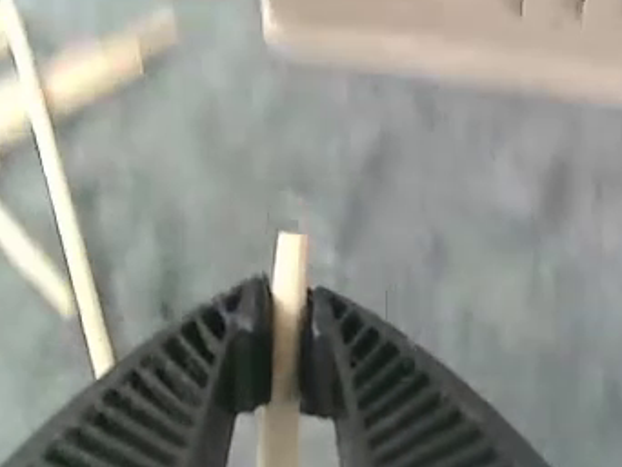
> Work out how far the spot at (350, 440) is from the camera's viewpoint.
10.3 cm
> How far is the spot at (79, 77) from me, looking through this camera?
29.6 cm
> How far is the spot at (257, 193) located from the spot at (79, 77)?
9.2 cm
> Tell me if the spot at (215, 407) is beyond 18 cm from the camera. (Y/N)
N
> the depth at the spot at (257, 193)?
25.2 cm
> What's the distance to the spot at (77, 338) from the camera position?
23.9 cm
